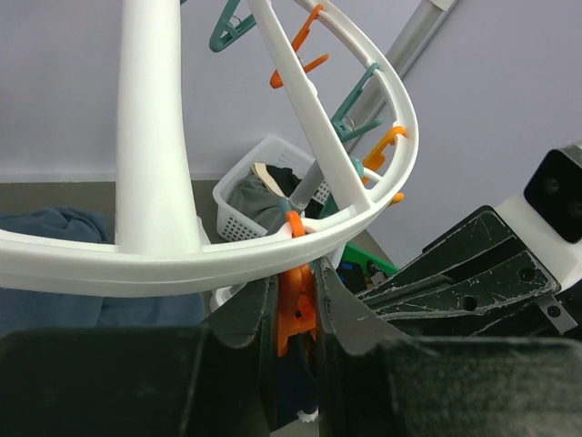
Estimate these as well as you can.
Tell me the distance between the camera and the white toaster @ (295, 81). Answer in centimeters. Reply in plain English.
I can't find the white toaster in this picture.
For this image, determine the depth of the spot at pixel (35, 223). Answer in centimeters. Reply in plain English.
I'd estimate 44.7 centimetres.
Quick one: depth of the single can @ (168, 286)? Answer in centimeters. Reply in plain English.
There isn't a single can in this view.
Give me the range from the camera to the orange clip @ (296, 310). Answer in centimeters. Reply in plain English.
Its depth is about 12.3 centimetres.
